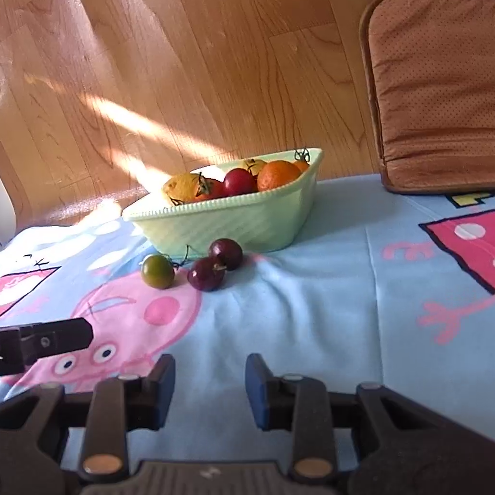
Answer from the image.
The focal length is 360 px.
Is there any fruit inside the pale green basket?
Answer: Yes, there are several pieces of fruit in the basket.
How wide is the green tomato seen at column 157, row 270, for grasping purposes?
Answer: 28 millimeters
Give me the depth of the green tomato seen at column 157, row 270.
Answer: 280 millimeters
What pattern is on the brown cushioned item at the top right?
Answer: Small dots
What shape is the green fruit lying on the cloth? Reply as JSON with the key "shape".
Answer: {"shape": "round"}
